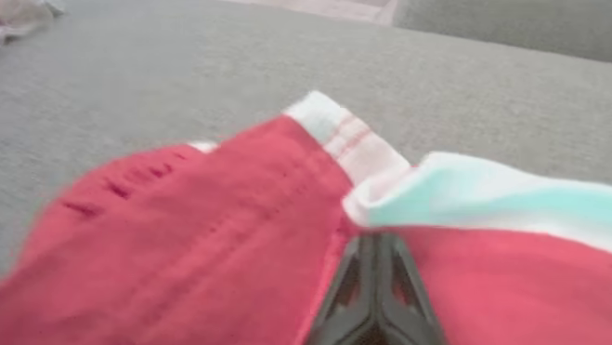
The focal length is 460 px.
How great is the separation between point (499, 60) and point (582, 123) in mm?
64

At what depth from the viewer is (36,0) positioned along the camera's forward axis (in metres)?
0.30

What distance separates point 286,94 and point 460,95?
0.07 meters

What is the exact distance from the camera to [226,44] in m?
0.25

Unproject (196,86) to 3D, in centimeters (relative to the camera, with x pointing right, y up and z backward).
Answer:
(-4.8, 3.8, -21.7)

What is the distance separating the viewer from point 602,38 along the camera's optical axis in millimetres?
351

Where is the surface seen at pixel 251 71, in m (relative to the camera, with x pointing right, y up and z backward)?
(-0.025, 0.047, -0.224)

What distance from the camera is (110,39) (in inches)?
10.76

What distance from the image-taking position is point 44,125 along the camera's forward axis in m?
0.21

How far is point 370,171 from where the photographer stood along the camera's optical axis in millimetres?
118

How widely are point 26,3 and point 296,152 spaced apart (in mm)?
255

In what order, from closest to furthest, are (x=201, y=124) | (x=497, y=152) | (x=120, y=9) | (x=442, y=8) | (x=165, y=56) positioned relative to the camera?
(x=497, y=152) → (x=201, y=124) → (x=165, y=56) → (x=120, y=9) → (x=442, y=8)

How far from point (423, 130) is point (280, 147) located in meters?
0.07

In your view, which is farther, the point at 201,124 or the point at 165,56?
the point at 165,56

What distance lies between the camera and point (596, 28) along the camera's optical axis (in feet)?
1.16

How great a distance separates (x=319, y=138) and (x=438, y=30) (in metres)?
0.34

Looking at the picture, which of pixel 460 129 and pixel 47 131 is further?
pixel 47 131

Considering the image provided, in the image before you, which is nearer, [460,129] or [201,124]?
[460,129]

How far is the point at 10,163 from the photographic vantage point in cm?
18.8

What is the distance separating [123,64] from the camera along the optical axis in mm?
244

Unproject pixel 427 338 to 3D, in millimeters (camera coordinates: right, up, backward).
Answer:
(19, -27, -70)

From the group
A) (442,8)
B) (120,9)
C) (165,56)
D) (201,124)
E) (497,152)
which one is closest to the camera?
(497,152)

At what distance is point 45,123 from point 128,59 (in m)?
0.06
